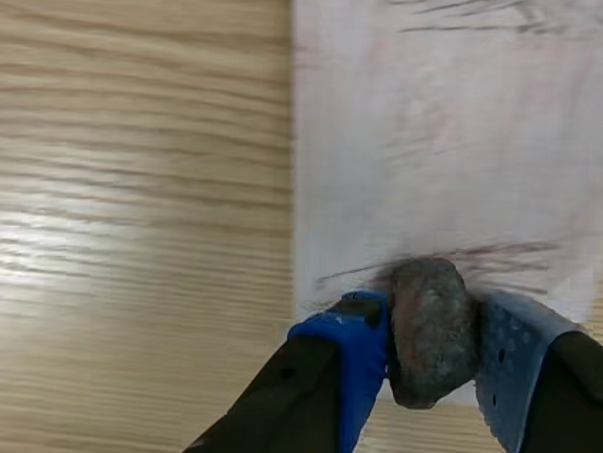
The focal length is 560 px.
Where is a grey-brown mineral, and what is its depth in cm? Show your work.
Pixel: (430, 325)
Edge pixels: (391, 336), (478, 328)
Size in pixels = √((478 - 391)² + (336 - 328)²) = 87 px
Physical size ≈ 2.0 cm
Depth = focal length · physical size / size in pixels = 560 · 2.0 / 87 = 12.9 cm
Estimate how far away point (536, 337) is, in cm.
11.2
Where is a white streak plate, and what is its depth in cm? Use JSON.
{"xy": [477, 143], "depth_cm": 9.8}
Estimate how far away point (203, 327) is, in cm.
13.7
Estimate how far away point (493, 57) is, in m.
0.091
